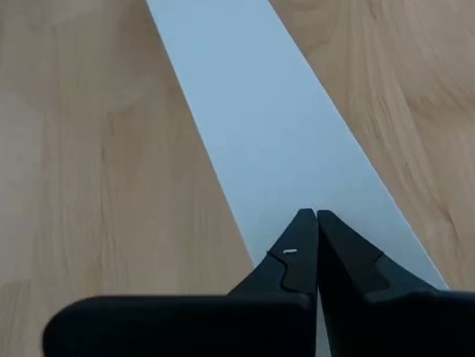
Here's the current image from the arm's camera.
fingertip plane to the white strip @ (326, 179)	0.009 m
